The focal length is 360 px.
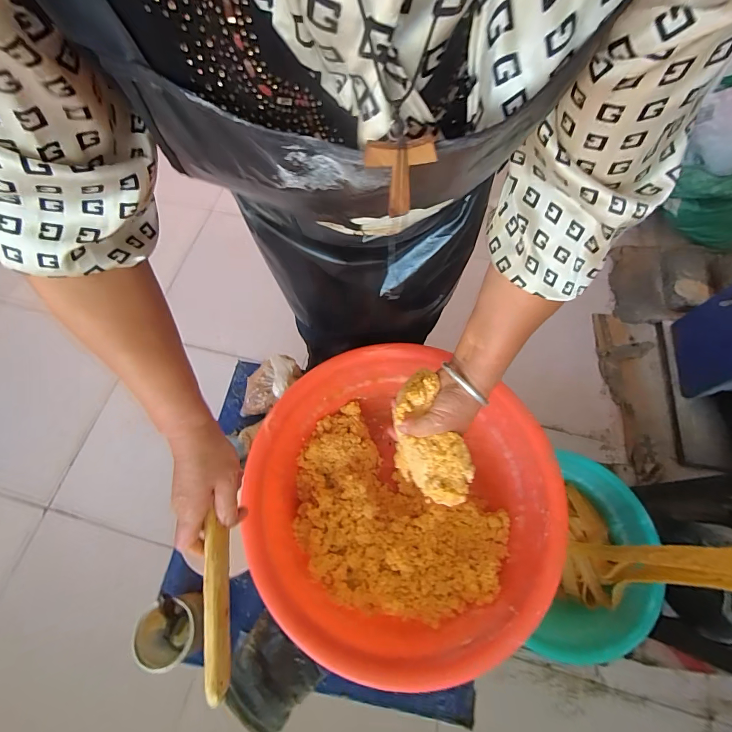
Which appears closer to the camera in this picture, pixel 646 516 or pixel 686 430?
pixel 646 516

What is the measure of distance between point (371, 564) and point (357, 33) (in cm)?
56.4

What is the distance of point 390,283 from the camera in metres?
0.588

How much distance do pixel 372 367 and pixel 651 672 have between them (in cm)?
107.6

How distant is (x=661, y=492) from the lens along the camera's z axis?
1.073 metres

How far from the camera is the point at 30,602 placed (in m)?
1.104

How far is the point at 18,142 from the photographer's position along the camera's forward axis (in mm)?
202

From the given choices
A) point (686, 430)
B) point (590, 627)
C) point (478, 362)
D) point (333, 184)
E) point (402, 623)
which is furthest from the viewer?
point (686, 430)

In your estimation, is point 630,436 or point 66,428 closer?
point 630,436

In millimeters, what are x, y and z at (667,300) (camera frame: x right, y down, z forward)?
(1131, -247, 1365)

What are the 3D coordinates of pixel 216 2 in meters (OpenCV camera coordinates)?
(-0.055, -0.135, 0.135)

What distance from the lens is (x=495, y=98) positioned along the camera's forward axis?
17.3 centimetres

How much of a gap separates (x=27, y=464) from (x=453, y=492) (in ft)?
4.741

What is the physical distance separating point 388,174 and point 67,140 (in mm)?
192

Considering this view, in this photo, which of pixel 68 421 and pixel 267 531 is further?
pixel 68 421

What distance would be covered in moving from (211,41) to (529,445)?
1.782 ft

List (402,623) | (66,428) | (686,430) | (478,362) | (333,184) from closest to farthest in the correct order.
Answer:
(333,184) → (478,362) → (402,623) → (686,430) → (66,428)

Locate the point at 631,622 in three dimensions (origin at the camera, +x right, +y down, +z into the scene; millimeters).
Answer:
(580, 561, 797)

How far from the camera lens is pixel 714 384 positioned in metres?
1.107

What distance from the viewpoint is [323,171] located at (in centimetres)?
19.0

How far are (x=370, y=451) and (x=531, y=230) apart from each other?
43.6cm

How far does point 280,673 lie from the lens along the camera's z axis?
540 millimetres

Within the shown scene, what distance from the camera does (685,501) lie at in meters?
0.994
